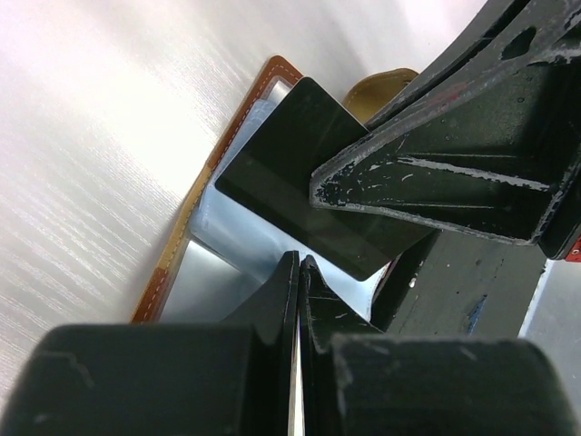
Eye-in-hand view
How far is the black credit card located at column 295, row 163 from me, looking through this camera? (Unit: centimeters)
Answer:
Approximately 13.2 centimeters
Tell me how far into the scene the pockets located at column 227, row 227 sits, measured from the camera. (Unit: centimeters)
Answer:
Approximately 13.5 centimeters
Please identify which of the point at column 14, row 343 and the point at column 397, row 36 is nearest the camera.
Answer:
The point at column 14, row 343
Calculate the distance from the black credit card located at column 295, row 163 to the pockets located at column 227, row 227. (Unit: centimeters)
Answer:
Approximately 3.5 centimeters
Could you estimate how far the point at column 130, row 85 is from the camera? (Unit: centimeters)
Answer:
Approximately 12.2 centimeters
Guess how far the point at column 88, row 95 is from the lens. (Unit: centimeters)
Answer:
Approximately 11.6 centimeters
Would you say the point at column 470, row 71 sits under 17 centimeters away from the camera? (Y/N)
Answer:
Y
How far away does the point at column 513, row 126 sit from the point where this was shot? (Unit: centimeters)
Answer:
Approximately 11.0 centimeters
